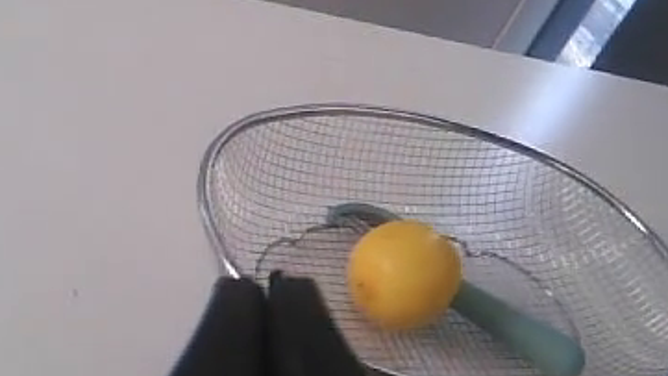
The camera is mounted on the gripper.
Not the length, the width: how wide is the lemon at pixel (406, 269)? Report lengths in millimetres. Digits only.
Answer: 59
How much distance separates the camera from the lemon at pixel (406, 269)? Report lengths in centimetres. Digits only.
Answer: 45.8
